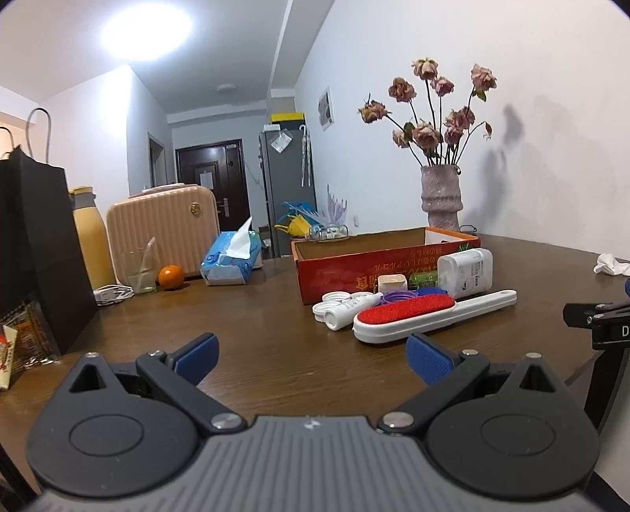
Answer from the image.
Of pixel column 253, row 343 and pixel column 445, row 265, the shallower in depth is pixel column 253, row 343.
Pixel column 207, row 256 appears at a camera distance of 62.9 cm.
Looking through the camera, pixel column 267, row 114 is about 451.3 cm away.
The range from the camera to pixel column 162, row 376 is 7.5 cm.
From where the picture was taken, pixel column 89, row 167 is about 227.7 cm away.
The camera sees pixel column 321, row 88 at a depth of 251.9 cm.
